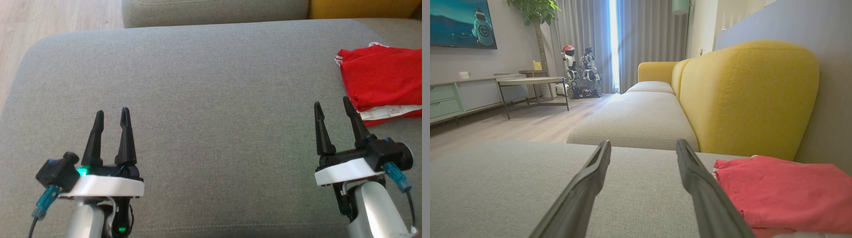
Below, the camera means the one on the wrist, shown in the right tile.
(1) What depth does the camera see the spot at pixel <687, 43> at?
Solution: Approximately 3.27 m.
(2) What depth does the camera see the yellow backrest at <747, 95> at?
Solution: Approximately 0.49 m.
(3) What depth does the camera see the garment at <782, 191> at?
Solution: Approximately 0.22 m.
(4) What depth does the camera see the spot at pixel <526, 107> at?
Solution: Approximately 2.25 m.
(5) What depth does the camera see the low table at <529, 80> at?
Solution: Approximately 1.90 m.
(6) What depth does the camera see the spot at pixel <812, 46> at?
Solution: Approximately 0.51 m.
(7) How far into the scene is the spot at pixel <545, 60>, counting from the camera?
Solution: Approximately 3.05 m.
